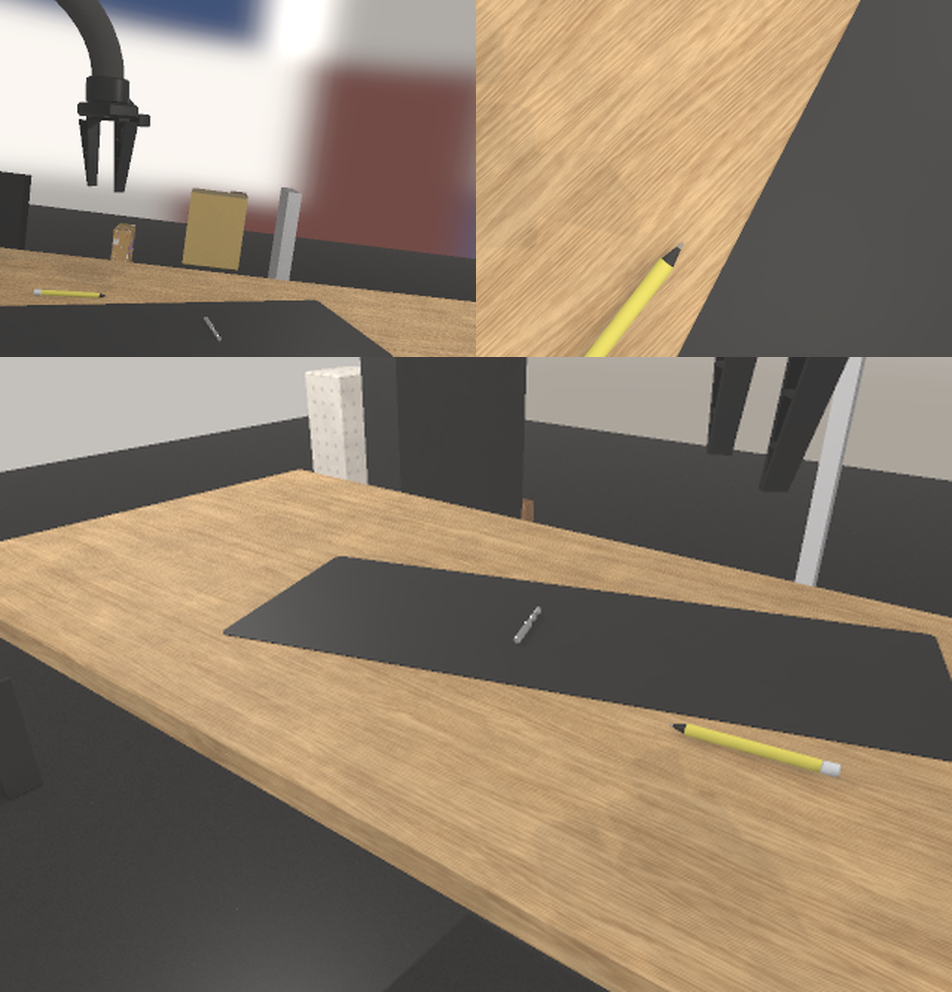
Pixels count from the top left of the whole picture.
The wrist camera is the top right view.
### Not the pixel distance, the real one: how far is the pen located at (607,340) from point (906,34)?
25.1 centimeters.

### Estimate how far from the lens point (566,324) is.
32.1 centimeters.

### The pen located at (607,340) is less than 13 centimeters from camera, true?
Nope.

### How far away from the viewer does point (637,230) sit?
32.6 centimeters.

### Give me the range from the camera to point (906,34).
34.5 centimeters.

### How far off is point (719,82) from whoever took this picture?
33.5 centimeters.

### Compute the depth of point (777,353) in camera coordinates.
33.0 centimeters.

### Is distance camera to point (666,340) smaller than 56 centimeters?
Yep.

